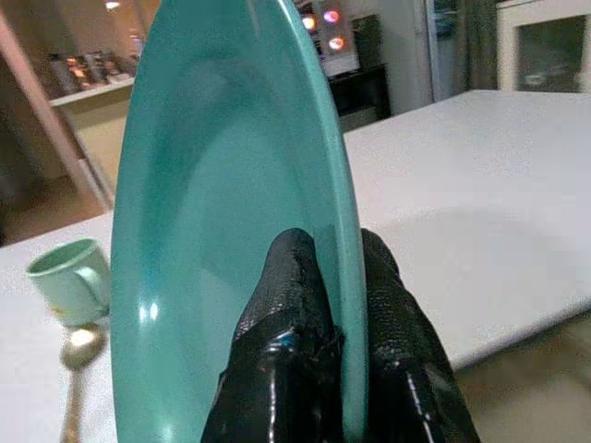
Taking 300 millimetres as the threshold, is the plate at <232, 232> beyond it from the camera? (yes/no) no
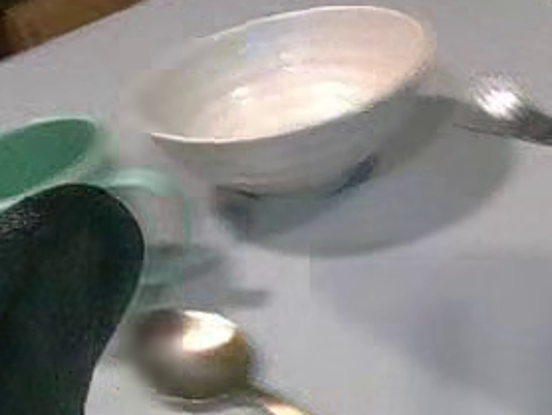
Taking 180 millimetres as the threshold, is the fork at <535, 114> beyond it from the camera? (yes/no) yes
